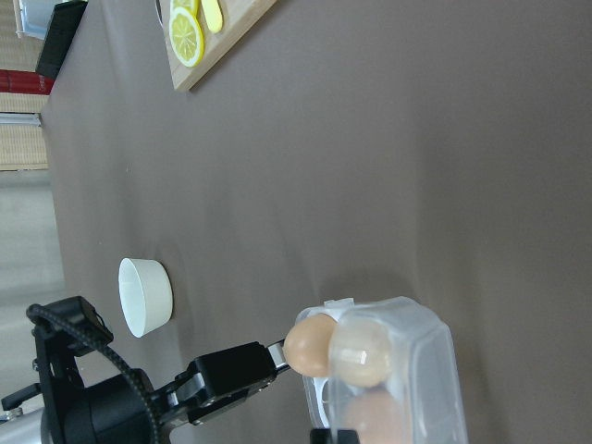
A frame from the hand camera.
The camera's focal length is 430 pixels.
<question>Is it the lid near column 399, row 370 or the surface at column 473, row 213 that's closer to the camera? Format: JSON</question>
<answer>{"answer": "lid near column 399, row 370"}</answer>
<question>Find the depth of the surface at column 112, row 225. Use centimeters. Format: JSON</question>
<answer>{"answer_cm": 85}</answer>
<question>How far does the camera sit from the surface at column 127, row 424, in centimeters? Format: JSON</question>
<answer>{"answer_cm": 29}</answer>
